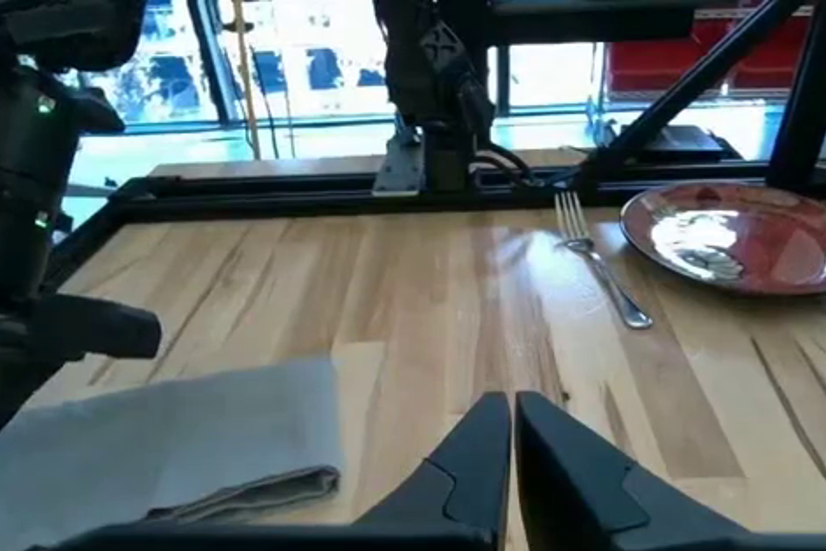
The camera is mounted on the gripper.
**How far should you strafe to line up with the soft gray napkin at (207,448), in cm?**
17.5 cm to the left.

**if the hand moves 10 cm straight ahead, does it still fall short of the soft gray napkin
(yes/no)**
Yes.

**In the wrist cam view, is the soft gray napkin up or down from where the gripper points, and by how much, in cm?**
14.7 cm down.

